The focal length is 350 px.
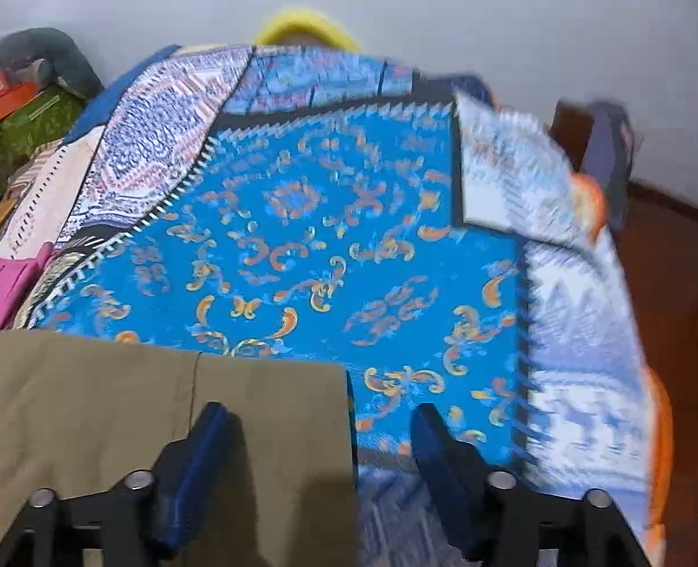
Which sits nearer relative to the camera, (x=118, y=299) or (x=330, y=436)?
(x=330, y=436)

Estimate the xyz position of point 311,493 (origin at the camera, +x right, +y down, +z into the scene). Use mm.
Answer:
(-11, 69, 101)

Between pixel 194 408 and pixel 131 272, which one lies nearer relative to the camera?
pixel 194 408

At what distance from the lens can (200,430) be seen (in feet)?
0.290

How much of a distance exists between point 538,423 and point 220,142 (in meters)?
0.332

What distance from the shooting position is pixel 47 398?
0.097 m

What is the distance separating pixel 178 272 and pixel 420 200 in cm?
14.0

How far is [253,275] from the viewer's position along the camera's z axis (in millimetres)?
175

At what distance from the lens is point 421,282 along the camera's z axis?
16.2 cm

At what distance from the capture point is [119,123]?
33.8cm

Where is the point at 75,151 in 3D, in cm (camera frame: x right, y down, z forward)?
(-36.3, -19.5, 35.0)

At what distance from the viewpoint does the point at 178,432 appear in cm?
10.8

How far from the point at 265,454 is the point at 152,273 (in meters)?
0.127

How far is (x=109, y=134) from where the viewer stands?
1.100 feet

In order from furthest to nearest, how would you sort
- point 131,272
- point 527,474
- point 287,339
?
1. point 131,272
2. point 287,339
3. point 527,474

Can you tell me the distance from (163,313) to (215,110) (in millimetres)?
269

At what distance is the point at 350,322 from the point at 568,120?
23.20 inches

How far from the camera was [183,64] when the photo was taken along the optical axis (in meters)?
0.379

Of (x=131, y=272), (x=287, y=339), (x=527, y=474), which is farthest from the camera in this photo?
(x=131, y=272)

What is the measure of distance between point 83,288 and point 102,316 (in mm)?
32

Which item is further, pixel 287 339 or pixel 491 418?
pixel 287 339

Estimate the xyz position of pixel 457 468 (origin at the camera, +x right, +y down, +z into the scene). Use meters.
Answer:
(0.028, 0.045, 0.077)

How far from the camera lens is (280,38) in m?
0.955
